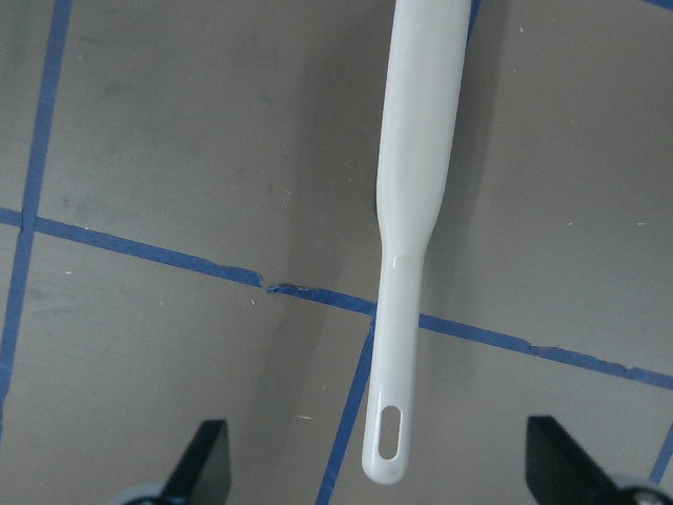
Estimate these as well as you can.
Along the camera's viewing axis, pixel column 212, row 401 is 34.3 cm out.
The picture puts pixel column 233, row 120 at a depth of 30.6 cm.
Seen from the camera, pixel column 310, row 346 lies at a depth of 33.7 cm.
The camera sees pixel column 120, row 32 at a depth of 29.3 cm.
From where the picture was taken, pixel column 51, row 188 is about 31.1 cm away.
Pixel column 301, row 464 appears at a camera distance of 35.4 cm.
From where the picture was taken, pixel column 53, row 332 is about 33.0 cm away.
